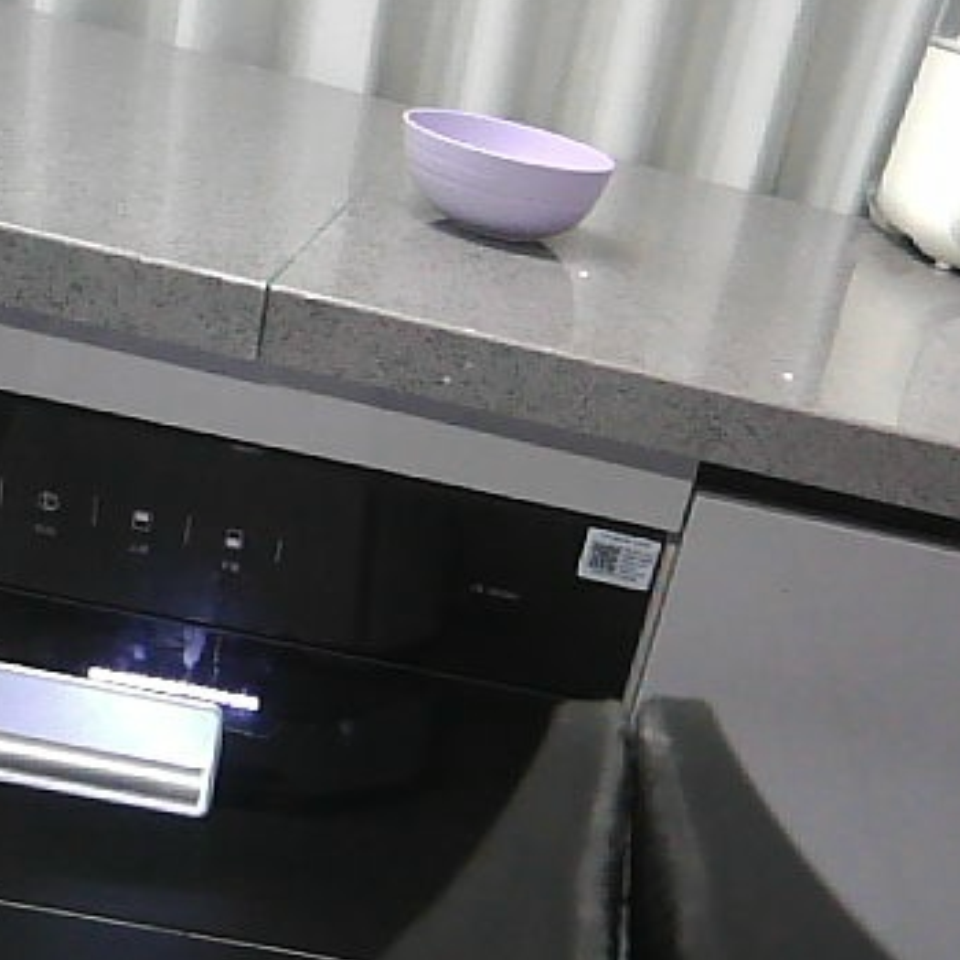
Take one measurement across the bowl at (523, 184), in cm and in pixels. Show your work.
Real size ≈ 11.7 cm
Endpoints: (408, 155), (594, 202)
Apparent size = sqrt((594 - 408)^2 + (202 - 155)^2) = 192 px
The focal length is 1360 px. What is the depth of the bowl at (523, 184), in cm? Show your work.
Depth = focal length * real size / apparent size = 1360 * 11.7 / 192 = 82.9 cm
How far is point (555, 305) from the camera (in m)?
0.754
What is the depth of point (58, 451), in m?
0.710
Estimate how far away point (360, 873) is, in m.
0.816
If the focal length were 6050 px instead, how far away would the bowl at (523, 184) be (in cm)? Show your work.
Depth = focal length * real size / apparent size = 6050 * 11.7 / 192 = 368.7 cm
